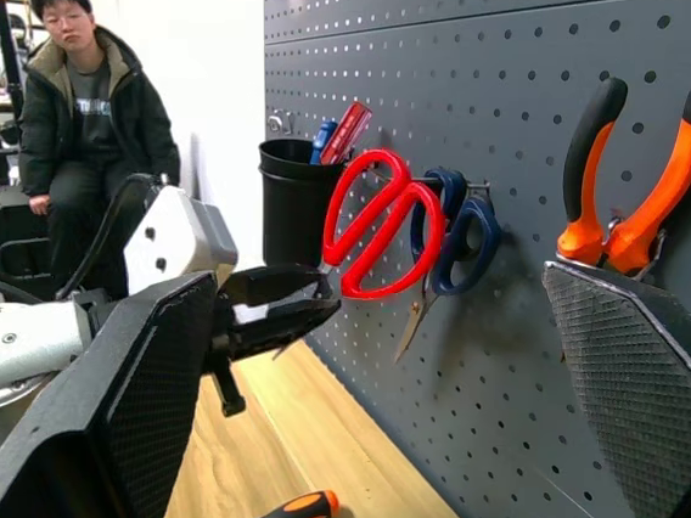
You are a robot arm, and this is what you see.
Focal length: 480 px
Between pixel <48, 431> and pixel <459, 407>, how far is it, in cm?
about 39.6 cm
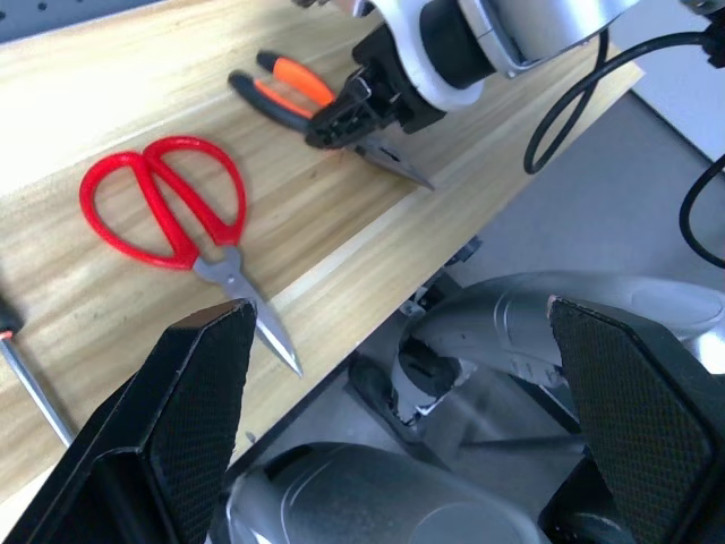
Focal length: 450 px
Between pixel <649, 372> and pixel <398, 76>, how far is it, in cm?
about 20.7 cm
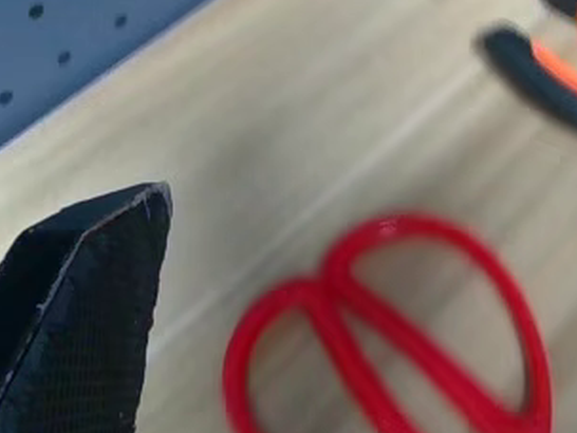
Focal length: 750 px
Between pixel <517, 378> and pixel <534, 6>, how far is it, in cm?
about 14.8 cm
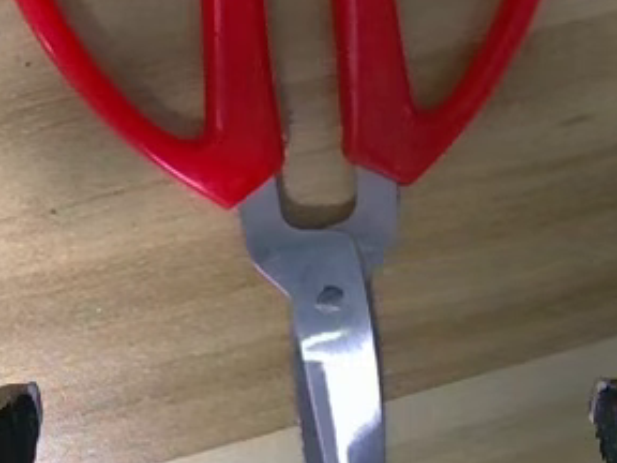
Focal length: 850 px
Between pixel <386, 176> and pixel <142, 453>, how far is it, in cm?
about 6.9 cm
